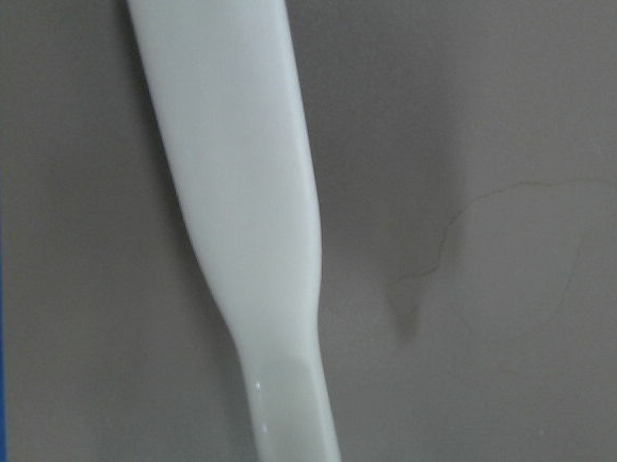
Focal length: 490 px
**How much distance separates the camera from point 115,27, in cm?**
17.2

**Which one is more distant from the lens: point 112,86 or point 610,219?**
point 610,219

**does point 347,116 exceed 32 centimetres in distance from the camera
Answer yes or no.**
no

